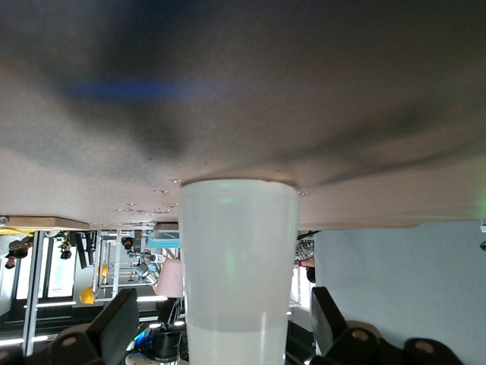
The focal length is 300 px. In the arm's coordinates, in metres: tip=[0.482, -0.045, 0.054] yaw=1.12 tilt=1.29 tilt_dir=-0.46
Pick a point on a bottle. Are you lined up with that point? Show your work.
Bottle: pixel (238, 258)
Where the gripper would land if lowered straight down: (228, 188)
Offset right in the image ≈ 0.007 m
Offset up in the image ≈ 0.024 m (measured in the arm's xy plane; from this camera angle, the point appears below the landing spot)
Image right, in the arm's axes = (cos(yaw), sin(yaw)) = (cos(1.12), sin(1.12)) = (0.436, 0.900)
Image up, in the arm's axes = (-sin(yaw), cos(yaw)) = (-0.900, 0.436)
Move = offset right × image right + offset up × image up = 0.007 × (0.436, 0.900) + 0.024 × (-0.900, 0.436) = (-0.019, 0.017) m
Target = tip + move = (0.482, -0.045) + (-0.019, 0.017) = (0.463, -0.028) m
Distance to move = √((-0.019)² + 0.017²) = 0.025 m
Lined up (within 0.02 m)? 0.025 ≥ 0.02, so no
